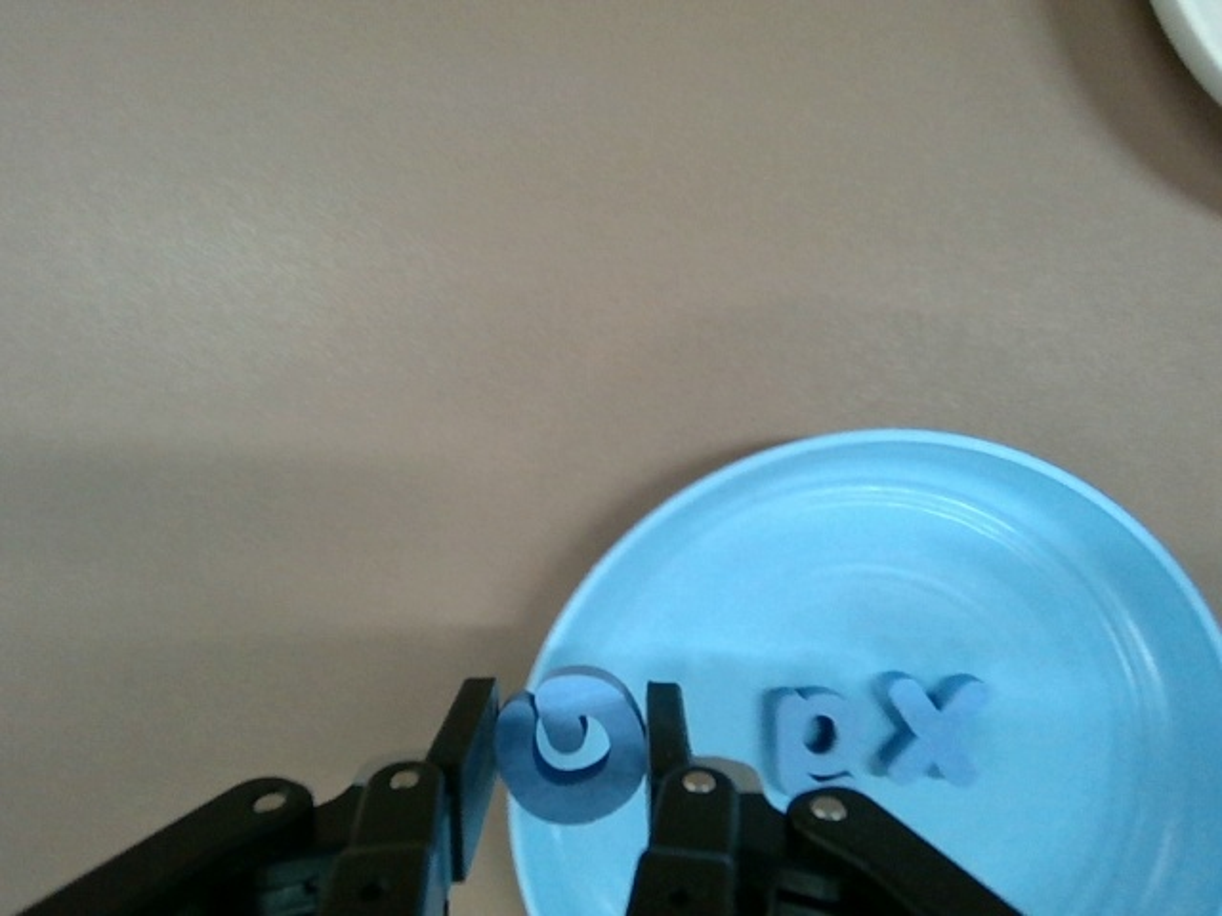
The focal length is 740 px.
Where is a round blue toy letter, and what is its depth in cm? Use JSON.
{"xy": [579, 792], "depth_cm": 14.9}
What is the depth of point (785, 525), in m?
0.210
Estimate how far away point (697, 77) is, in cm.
21.0
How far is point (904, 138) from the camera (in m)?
0.211
